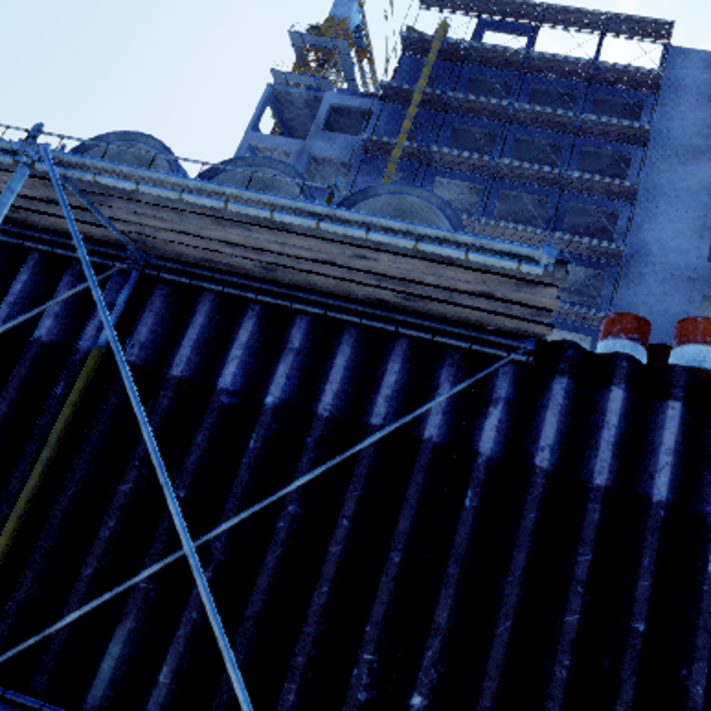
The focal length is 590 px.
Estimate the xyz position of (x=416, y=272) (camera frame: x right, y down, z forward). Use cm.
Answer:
(51, -65, 472)

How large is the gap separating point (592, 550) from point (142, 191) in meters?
4.41

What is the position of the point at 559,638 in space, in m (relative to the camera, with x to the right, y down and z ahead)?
(1.60, 2.22, 4.26)

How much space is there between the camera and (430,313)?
5296mm

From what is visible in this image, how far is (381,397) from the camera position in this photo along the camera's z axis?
5.34m

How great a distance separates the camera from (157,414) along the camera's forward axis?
5726mm

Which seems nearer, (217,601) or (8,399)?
(217,601)

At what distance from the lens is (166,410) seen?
574cm

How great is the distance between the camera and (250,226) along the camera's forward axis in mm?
4951

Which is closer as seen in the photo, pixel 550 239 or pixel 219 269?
pixel 219 269

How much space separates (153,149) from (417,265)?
4.70m

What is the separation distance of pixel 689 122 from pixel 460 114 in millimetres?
13681

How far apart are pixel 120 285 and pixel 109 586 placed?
291cm

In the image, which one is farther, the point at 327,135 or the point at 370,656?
the point at 327,135

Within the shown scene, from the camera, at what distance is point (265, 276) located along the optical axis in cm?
577

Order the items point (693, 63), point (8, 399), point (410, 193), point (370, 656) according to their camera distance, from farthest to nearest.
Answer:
point (693, 63)
point (410, 193)
point (8, 399)
point (370, 656)

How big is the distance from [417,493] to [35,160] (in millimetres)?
3870

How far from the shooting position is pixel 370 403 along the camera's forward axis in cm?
541

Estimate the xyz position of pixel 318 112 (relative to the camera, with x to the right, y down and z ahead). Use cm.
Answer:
(-197, -1509, 3898)

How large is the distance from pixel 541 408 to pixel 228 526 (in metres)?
2.89

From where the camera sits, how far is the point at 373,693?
448 cm

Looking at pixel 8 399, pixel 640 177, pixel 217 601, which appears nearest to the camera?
pixel 217 601

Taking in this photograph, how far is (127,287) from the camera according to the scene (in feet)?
20.2
